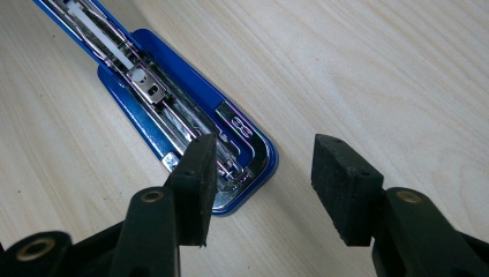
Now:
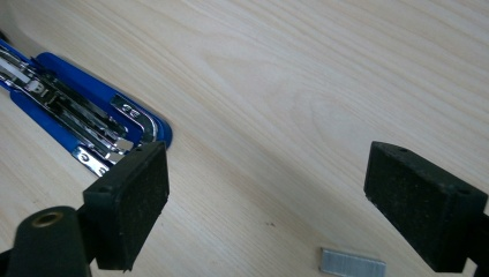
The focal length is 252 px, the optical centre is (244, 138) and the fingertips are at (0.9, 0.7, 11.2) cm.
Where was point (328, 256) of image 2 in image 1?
out of view
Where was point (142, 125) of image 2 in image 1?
[253, 147]
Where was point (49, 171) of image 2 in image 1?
[125, 167]
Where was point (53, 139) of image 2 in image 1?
[136, 131]
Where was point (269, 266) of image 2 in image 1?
out of view
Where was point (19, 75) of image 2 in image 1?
[119, 56]
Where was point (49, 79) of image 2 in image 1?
[152, 67]
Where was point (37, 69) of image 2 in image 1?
[139, 51]
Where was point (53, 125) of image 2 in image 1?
[143, 118]
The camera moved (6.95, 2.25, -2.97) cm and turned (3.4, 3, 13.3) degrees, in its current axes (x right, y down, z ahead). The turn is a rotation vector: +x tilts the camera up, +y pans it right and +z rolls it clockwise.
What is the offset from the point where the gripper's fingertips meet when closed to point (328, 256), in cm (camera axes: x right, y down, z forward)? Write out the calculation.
Match in image 1: out of view, so can't triangulate
Estimated depth ~ 14.9 cm
Right of the camera = (x - centre x) * depth / focal length = (328 - 244) * 14.9 / 252 = 5.0 cm
Down from the camera = (y - centre y) * depth / focal length = (256 - 138) * 14.9 / 252 = 7.0 cm
From the fingertips = (right, down, depth) - fingertips = (5.0, 7.0, 14.9) - (0.9, 0.7, 11.2) = (4.1, 6.3, 3.7) cm
Between the fingers? no
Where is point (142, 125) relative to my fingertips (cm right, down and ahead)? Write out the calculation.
Match in image 1: (253, 147)
Lens distortion: small
Corrected for the turn = (253, 147) rotated by (-3.4, -3, -13.3) degrees = (243, 161)
Disparity in x = 243 - 142 = 101 px
Pixels from centre = 243 - 244 = -1 px
Depth = (focal length * move right - pixels from centre * move ahead) / disparity = (252 * 6.95 - (-1) * (-2.97)) / 101 = (1751.4 - 2.97) / 101 = 1748.43 / 101 = 17.3 cm
Right of the camera = (x - centre x) * depth / focal length = (142 - 244) * 17.3 / 252 = -7.0 cm
Down from the camera = (y - centre y) * depth / focal length = (125 - 138) * 17.3 / 252 = -0.9 cm
From the fingertips = (right, down, depth) - fingertips = (-7.0, -0.9, 17.3) - (0.9, 0.7, 11.2) = (-7.9, -1.6, 6.1) cm
Between the fingers? no
